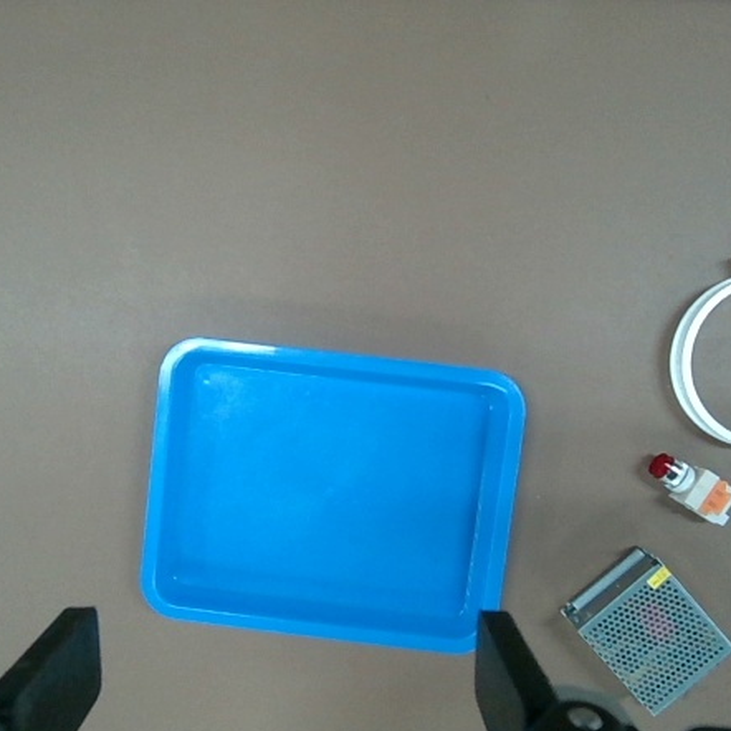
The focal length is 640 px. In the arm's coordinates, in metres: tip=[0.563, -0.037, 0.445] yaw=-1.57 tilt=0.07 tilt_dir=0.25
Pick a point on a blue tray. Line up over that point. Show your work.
Blue tray: pixel (331, 488)
Spot straight below the gripper: (326, 459)
Offset right in the image ≈ 0.004 m
Offset up in the image ≈ -0.028 m
Image right, in the arm's axes = (cos(yaw), sin(yaw)) = (cos(-1.57), sin(-1.57)) = (0.001, -1.000)
Image up, in the arm's axes = (-sin(yaw), cos(yaw)) = (1.000, 0.001)
Move = offset right × image right + offset up × image up = 0.004 × (0.001, -1.000) + (-0.028) × (1.000, 0.001) = (-0.028, -0.004) m
Target = tip + move = (0.563, -0.037) + (-0.028, -0.004) = (0.535, -0.041) m
Length of the move = √((-0.028)² + (-0.004)²) = 0.028 m
Lined up to begin with (within 0.02 m)? 0.028 ≥ 0.02, so no
